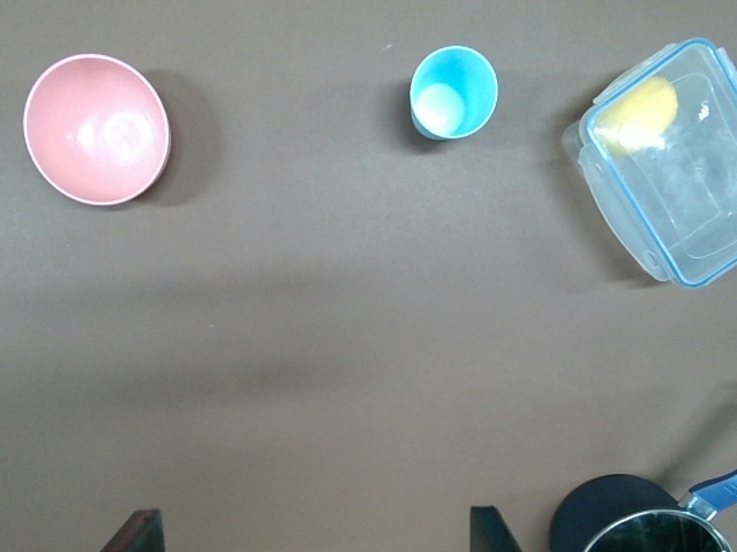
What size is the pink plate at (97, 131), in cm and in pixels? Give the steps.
Real span: about 13.8 cm
Opposite edges: (47, 179), (146, 80)
Span in the image = sqrt((146 - 47)^2 + (179 - 80)^2) = 140 px
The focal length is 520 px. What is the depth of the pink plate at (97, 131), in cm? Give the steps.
Distance = focal length * real span / span in the image = 520 * 13.8 / 140 = 51.3 cm
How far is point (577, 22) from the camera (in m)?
0.509
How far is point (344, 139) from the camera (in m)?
0.535
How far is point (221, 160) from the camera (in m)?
0.540
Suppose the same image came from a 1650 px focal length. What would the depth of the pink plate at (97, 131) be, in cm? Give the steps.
Distance = focal length * real span / span in the image = 1650 * 13.8 / 140 = 162.6 cm
